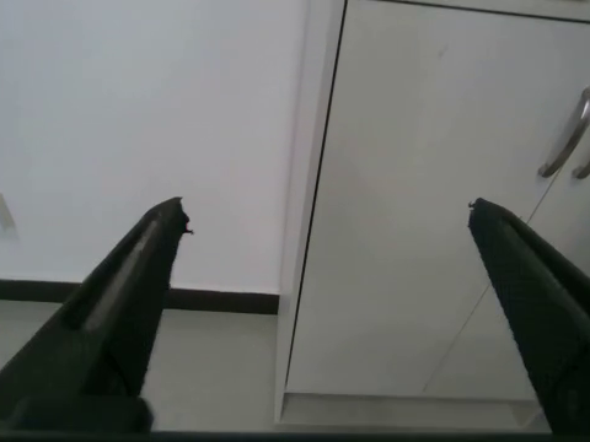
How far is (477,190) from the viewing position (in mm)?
295

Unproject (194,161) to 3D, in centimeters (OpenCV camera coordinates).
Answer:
(-12.5, -7.4, 49.1)

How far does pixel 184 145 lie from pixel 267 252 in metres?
0.197

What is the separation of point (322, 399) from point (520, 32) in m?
0.510

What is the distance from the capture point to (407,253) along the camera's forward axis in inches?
13.11

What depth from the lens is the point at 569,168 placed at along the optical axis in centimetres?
28.6

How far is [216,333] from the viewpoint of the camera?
0.628 meters

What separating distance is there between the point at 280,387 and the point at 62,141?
39.7 cm

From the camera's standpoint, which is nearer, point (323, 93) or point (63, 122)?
point (323, 93)

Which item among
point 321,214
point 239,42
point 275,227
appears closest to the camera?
point 321,214

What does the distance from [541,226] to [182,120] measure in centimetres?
38.1

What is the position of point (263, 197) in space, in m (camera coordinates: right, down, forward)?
(-0.043, -0.032, 0.525)

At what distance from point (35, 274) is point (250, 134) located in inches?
16.03

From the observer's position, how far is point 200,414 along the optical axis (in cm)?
54.6

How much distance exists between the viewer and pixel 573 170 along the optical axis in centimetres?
28.7

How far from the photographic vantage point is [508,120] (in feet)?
0.858

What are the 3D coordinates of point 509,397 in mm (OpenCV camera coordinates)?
(285, 235, 516)

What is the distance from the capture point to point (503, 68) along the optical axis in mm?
240

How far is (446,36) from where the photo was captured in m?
0.226

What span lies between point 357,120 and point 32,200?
1.534 ft

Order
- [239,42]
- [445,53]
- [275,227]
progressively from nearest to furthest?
[445,53], [239,42], [275,227]

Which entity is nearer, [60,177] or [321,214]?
[321,214]

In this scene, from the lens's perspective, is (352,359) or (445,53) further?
(352,359)
